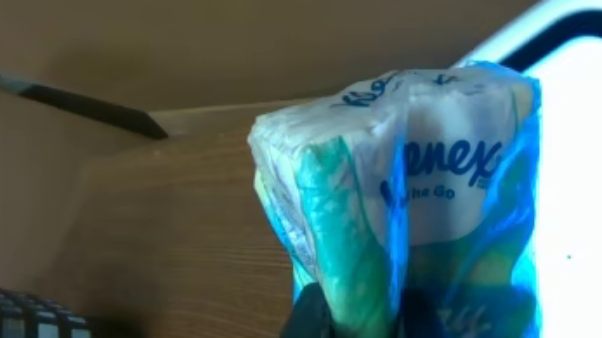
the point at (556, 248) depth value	129mm
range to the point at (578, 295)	125mm
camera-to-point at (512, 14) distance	227mm
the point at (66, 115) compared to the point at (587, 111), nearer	the point at (587, 111)
